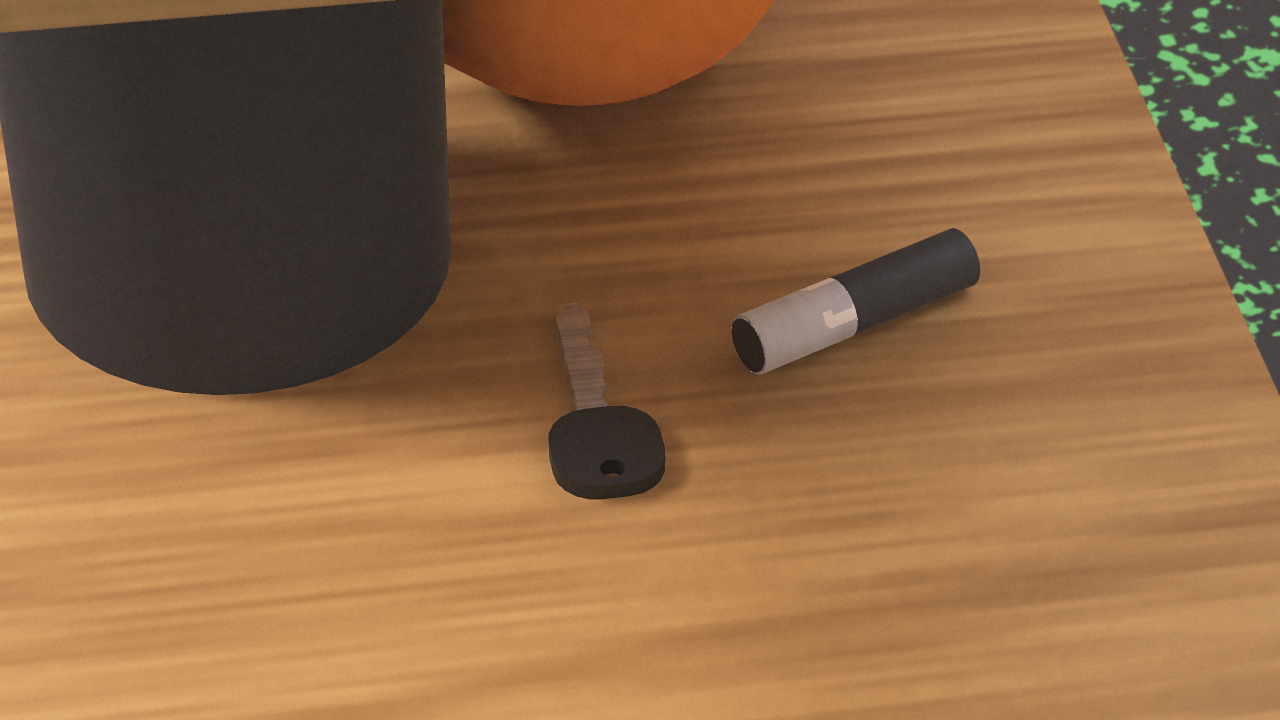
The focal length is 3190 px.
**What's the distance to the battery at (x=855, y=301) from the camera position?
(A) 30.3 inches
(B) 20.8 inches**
(B)

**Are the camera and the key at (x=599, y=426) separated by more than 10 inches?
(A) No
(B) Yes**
(B)

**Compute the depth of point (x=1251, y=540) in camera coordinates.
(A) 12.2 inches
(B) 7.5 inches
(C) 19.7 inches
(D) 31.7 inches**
(C)

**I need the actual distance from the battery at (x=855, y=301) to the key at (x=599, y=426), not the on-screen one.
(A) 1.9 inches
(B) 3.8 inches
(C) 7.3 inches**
(A)

